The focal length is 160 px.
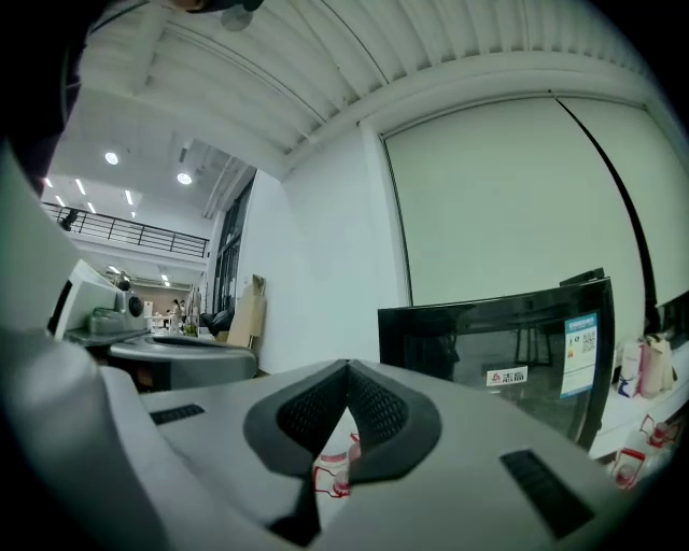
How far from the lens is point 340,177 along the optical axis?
125.1cm

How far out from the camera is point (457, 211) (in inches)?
34.03

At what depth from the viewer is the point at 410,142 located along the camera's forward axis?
1.105m

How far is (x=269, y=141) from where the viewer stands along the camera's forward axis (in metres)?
1.519

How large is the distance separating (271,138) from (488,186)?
7.133ft

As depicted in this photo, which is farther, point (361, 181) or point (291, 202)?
point (291, 202)

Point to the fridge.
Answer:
[507,344]

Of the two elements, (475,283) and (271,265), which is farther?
(271,265)

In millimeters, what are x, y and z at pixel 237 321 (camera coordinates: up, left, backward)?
(-563, 1317, -1702)

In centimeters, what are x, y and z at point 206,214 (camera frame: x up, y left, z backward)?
(252.0, 592.4, -535.6)

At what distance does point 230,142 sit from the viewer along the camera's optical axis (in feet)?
4.026

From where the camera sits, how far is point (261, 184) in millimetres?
2380

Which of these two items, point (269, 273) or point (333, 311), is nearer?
point (333, 311)

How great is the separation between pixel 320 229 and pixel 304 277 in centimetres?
40.4

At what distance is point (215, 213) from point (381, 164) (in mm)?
7251

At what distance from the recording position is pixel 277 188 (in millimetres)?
1932

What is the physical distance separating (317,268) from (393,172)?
98.2 cm

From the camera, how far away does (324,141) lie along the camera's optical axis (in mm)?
1452
